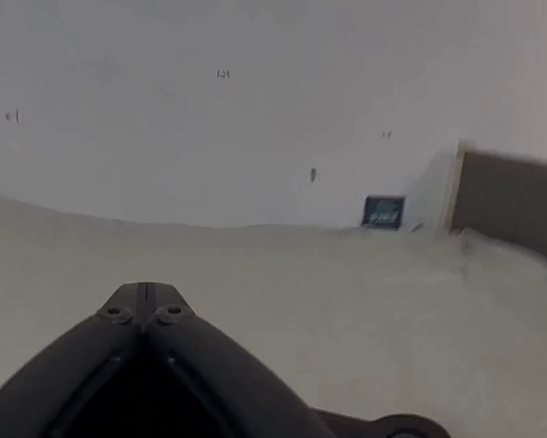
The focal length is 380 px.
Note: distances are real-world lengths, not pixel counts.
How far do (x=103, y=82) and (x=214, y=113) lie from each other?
35.2 centimetres

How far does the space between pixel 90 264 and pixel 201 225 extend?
0.458 m

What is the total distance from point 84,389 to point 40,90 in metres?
1.151

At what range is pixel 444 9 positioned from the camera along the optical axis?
4.265ft

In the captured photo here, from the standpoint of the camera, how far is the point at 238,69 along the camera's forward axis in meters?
1.104

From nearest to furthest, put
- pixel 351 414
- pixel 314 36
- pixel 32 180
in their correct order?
pixel 351 414
pixel 32 180
pixel 314 36

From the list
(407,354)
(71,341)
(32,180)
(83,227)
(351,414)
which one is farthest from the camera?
(32,180)

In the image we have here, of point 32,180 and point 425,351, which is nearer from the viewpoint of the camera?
point 425,351

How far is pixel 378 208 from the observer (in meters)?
1.401

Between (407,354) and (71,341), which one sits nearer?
(71,341)

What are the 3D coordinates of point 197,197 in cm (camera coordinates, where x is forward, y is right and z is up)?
(117.2, -23.2, 6.5)

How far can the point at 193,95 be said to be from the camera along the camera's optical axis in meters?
1.082

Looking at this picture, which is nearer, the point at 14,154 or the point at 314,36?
the point at 14,154

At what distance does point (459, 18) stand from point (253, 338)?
1440mm

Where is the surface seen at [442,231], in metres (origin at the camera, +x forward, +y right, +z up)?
(1.340, 0.612, -0.073)

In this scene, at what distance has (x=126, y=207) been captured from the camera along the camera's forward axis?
3.643ft

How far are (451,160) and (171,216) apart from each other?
109.1 centimetres

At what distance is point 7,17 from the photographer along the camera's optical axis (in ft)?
2.711

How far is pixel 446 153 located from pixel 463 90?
260 millimetres

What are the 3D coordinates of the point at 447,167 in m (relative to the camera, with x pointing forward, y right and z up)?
(1.469, 0.705, 0.162)

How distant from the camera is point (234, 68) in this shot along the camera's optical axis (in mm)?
1100

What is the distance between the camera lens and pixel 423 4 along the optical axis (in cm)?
126.4

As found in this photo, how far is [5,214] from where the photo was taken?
829 mm
